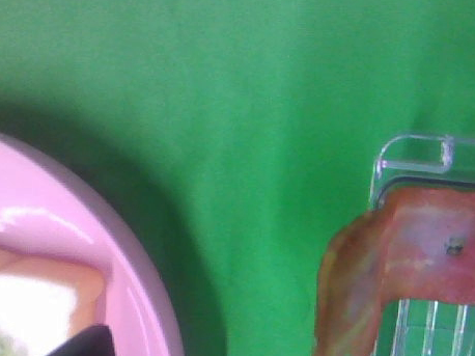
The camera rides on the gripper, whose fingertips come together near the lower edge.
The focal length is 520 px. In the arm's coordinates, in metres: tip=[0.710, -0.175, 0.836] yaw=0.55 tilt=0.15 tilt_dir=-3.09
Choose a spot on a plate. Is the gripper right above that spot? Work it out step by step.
Plate: at (29, 206)
Where the gripper would land: (322, 233)
Error right in the picture ≈ -0.124 m
Error up in the picture ≈ 0.004 m
Picture right, in the arm's axes = (cos(yaw), sin(yaw)) = (cos(0.55), sin(0.55)) = (0.853, 0.523)
Picture up, in the arm's axes = (-sin(yaw), cos(yaw)) = (-0.523, 0.853)
Move = error right × picture right + error up × picture up = -0.124 × (0.853, 0.523) + 0.004 × (-0.523, 0.853) = (-0.108, -0.061) m
Target = tip + move = (0.710, -0.175) + (-0.108, -0.061) = (0.602, -0.236) m
Length of the move = √((-0.108)² + (-0.061)²) = 0.124 m
Lined up (within 0.02 m)? 0.124 ≥ 0.02, so no
